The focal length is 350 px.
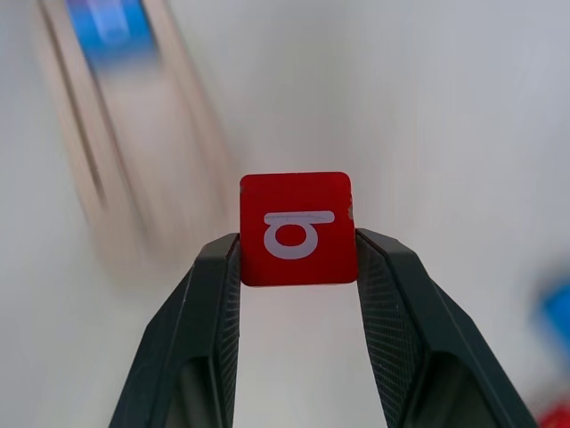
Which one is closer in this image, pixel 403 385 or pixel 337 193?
pixel 403 385

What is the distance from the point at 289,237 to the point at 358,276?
0.022 m

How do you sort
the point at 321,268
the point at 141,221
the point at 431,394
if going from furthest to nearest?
the point at 141,221 > the point at 321,268 > the point at 431,394

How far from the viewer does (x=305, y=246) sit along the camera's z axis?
0.096m

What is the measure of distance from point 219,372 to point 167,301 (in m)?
0.017

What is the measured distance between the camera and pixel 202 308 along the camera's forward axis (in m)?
0.065

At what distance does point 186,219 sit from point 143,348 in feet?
0.302

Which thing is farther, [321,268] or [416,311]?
[321,268]

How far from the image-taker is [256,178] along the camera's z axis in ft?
0.339

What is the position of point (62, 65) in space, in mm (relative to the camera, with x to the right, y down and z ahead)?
(-106, -73, 171)

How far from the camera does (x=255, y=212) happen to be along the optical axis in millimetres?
100

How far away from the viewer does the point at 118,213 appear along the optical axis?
0.491 ft

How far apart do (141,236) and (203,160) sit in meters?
0.043

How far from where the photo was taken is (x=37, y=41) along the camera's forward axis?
17.5 cm

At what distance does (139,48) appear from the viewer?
17.6 cm

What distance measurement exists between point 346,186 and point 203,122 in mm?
91

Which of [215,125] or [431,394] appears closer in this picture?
[431,394]

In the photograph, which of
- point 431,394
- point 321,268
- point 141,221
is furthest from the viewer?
point 141,221

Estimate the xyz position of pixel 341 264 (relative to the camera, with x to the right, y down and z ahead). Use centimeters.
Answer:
(1.7, 1.3, 9.4)

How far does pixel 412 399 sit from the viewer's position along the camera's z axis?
0.063m

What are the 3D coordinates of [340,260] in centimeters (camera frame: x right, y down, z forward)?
(1.7, 1.2, 9.5)

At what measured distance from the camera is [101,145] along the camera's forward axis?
0.524 ft

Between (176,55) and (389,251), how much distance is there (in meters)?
0.152
